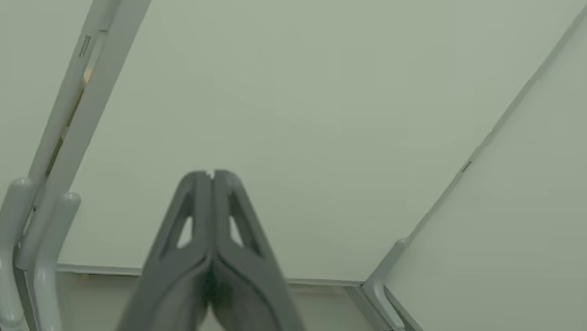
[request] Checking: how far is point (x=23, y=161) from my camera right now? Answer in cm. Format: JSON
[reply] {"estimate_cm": 76.4}
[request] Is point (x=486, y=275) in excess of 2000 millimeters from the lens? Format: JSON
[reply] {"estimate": false}
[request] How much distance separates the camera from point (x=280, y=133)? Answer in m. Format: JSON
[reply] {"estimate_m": 0.953}
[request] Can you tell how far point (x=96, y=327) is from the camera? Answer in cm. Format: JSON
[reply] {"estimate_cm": 89.6}
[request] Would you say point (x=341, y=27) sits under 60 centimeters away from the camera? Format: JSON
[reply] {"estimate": false}
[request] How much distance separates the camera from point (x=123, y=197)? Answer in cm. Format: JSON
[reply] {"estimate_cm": 88.4}
